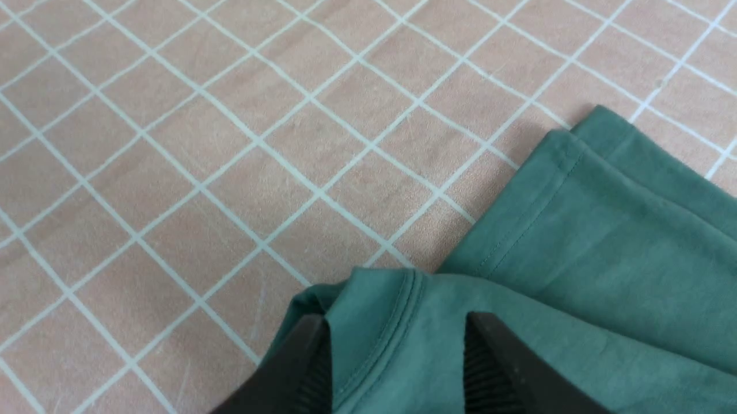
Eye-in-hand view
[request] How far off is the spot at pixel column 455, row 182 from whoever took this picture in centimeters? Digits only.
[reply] 26.8
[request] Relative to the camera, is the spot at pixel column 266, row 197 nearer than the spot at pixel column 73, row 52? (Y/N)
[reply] Y
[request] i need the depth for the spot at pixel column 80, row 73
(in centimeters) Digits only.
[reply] 31.5
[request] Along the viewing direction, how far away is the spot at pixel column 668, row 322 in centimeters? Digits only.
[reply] 22.0
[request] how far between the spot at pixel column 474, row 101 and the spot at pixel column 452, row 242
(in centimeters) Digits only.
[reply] 8.7
